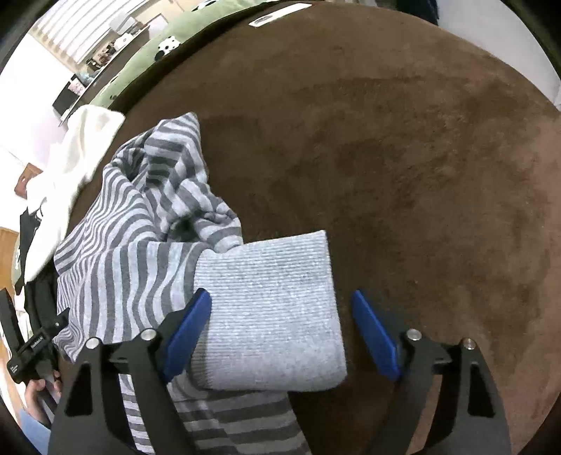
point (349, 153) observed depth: 14.3 centimeters
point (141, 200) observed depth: 17.9 centimeters
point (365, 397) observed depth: 8.6 centimeters
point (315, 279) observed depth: 11.4 centimeters
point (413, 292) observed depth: 9.7 centimeters
